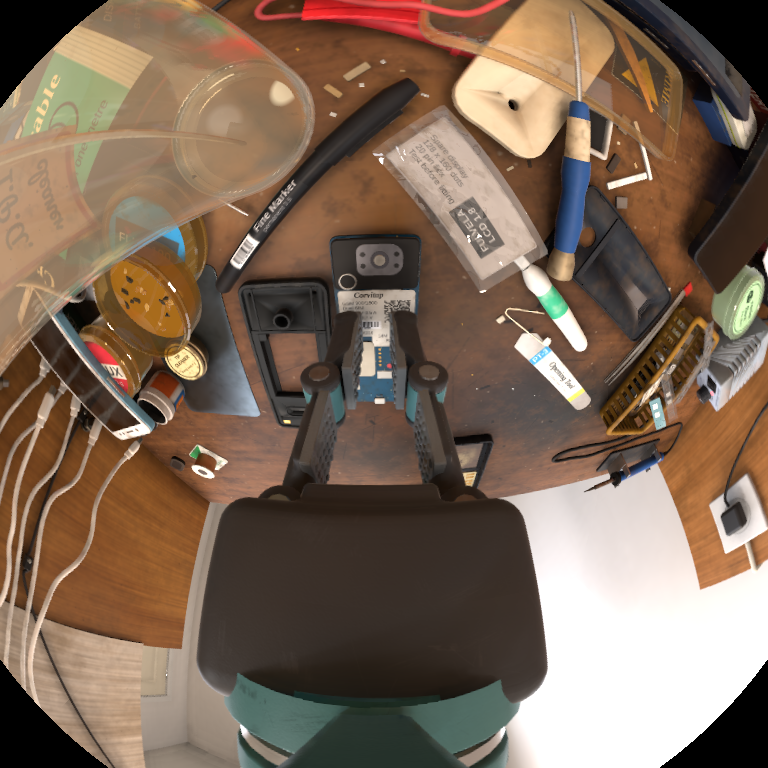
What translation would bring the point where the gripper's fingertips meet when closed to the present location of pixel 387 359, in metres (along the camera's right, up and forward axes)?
(0.006, -0.003, 0.037)

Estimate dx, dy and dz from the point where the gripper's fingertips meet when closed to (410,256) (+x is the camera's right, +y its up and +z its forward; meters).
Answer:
(0.016, 0.043, -0.010)

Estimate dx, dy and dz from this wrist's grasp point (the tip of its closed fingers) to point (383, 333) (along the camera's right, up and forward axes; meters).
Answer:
(0.004, 0.011, 0.023)

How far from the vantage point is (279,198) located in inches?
3.84

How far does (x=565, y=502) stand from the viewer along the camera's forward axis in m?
0.761

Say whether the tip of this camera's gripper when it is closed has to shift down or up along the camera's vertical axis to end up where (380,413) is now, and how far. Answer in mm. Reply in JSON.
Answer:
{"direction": "down", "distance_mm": 39}

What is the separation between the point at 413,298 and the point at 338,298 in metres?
0.039

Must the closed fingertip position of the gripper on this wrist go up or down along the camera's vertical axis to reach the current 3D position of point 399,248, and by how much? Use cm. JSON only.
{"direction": "up", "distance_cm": 4.5}

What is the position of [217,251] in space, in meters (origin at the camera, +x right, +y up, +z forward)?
(-0.088, 0.070, 0.121)

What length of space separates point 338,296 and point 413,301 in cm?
3.9

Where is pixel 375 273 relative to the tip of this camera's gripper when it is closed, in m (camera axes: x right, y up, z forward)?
(0.000, 0.036, -0.005)

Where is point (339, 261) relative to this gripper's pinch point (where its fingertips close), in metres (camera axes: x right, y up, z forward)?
(-0.017, 0.041, -0.009)

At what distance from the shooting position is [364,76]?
0.220ft

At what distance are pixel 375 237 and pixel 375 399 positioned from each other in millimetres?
108

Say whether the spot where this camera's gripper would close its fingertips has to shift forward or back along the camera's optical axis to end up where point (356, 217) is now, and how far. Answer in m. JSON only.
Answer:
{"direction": "back", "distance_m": 0.020}

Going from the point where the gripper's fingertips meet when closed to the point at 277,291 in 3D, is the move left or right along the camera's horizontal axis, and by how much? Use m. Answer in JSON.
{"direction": "left", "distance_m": 0.051}

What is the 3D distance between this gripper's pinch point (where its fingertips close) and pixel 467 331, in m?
0.060

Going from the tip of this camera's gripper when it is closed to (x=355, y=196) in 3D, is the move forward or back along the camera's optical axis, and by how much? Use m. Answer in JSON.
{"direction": "back", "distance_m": 0.027}

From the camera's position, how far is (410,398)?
10.7 centimetres

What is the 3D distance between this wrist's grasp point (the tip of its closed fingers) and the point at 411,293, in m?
0.034
